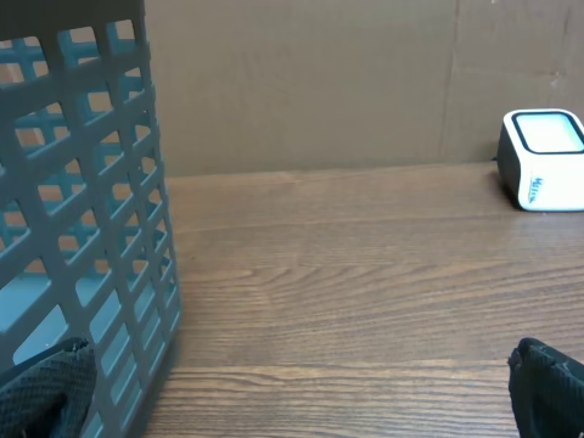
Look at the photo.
the spot at 394,177 z-depth: 58.0 centimeters.
extra depth of the spot at 183,94 over the spot at 579,314: 27.8 centimeters.
3D dist the spot at 183,94 to the spot at 394,177: 34.2 centimeters.
more remote of the spot at 578,55 and the spot at 533,302: The spot at 578,55.
